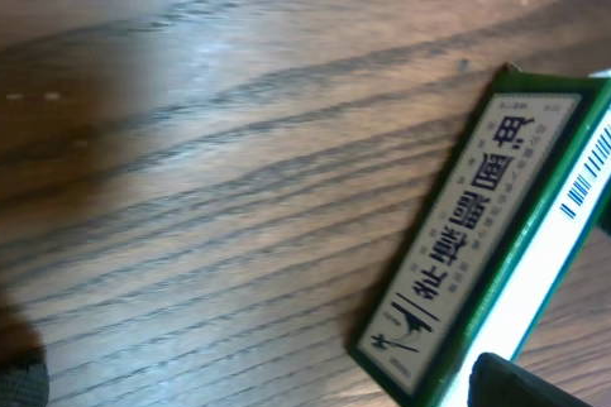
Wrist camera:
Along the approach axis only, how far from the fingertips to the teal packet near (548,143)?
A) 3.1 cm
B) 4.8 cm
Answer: A
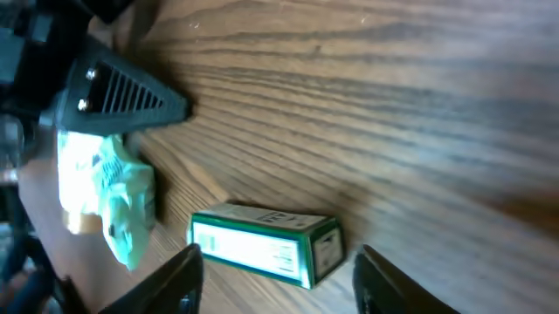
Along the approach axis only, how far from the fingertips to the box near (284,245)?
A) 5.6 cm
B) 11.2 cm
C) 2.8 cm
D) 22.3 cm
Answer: C
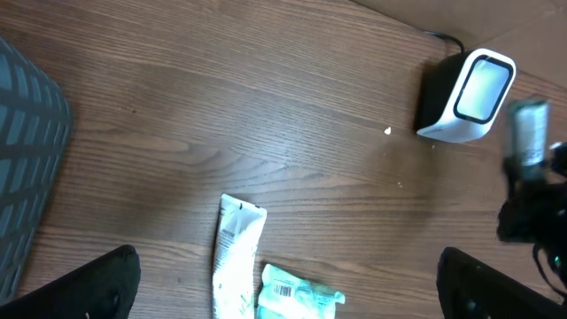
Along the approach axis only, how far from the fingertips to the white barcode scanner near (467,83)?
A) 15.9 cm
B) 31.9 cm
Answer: B
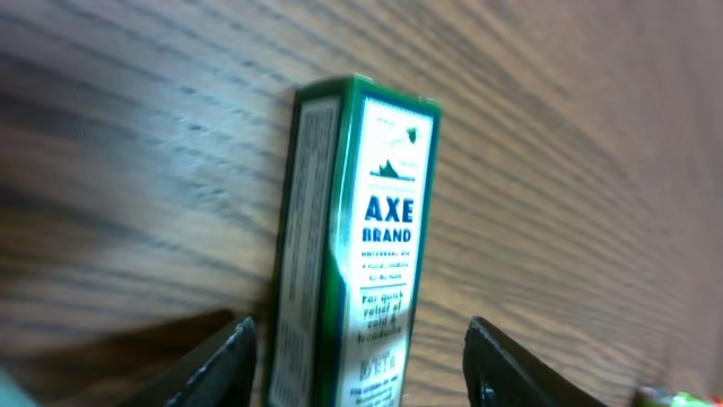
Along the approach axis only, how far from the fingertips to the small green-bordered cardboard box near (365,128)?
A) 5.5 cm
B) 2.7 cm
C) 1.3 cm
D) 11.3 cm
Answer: C
